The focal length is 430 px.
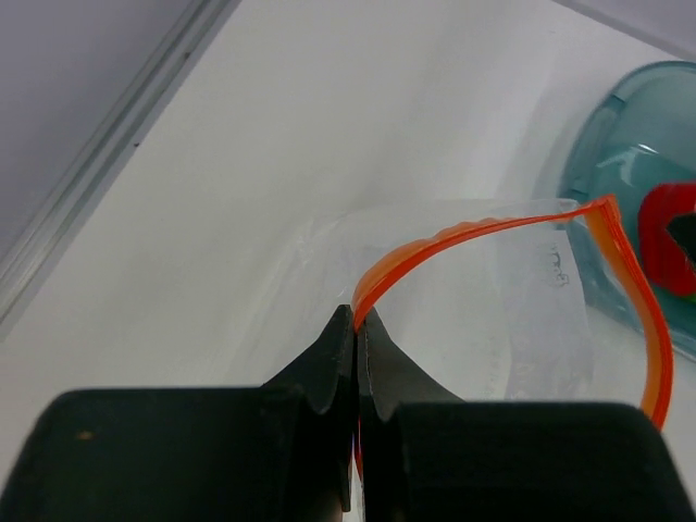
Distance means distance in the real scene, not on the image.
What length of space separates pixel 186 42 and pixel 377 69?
21.1cm

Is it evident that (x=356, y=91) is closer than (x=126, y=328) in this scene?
No

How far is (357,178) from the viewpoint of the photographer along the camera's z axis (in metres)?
0.418

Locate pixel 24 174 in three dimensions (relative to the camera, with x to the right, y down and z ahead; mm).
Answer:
(-311, -83, 397)

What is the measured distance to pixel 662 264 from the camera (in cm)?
38.9

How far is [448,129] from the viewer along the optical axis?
0.439m

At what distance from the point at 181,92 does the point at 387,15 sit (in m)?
0.241

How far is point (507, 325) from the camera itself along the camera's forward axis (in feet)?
1.274

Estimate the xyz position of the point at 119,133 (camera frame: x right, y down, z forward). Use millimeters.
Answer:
(-240, -131, 430)

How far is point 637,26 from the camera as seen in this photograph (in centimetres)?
49.7

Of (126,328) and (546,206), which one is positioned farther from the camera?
(546,206)

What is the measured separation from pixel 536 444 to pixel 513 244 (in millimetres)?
401

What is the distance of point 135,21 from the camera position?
1.422 feet

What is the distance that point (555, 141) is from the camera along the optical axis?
0.444m

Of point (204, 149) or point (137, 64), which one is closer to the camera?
point (204, 149)

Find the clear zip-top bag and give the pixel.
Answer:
[533,327]

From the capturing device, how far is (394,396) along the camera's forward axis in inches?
2.92

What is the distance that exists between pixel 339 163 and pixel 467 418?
0.404 m
